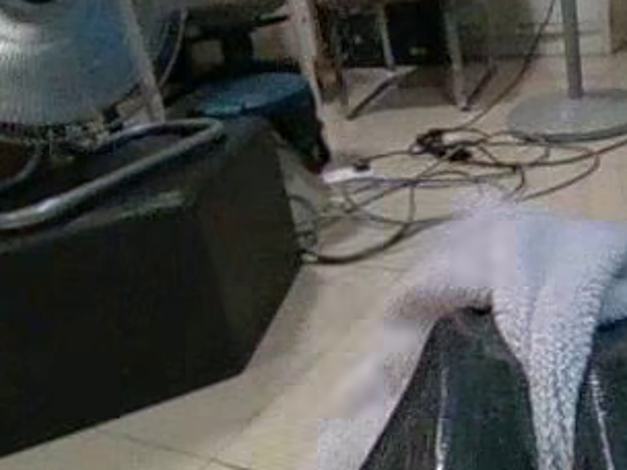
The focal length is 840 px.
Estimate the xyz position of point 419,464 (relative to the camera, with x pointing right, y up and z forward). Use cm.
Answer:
(0.8, -1.8, 6.5)

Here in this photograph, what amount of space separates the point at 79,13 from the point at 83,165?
22.3 cm

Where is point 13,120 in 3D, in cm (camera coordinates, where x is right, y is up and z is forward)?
(-37.8, 14.6, 116.4)

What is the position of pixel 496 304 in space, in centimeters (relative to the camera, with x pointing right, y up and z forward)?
(1.9, -0.7, 8.7)

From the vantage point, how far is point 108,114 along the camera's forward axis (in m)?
1.303

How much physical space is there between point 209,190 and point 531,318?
3.754ft

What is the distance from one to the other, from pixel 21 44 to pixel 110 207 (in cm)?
23.8

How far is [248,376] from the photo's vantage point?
1251 millimetres

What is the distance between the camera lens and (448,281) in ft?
0.335

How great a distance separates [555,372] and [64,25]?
1.217 metres

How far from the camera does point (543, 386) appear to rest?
0.240 ft

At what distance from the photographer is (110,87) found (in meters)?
1.230

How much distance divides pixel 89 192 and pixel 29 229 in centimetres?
8.6

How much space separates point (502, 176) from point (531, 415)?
1676 mm

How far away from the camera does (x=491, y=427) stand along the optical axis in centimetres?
6.7

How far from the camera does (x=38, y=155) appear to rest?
131.9cm

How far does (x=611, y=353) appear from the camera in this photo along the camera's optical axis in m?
0.075

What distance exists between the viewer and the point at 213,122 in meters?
1.359
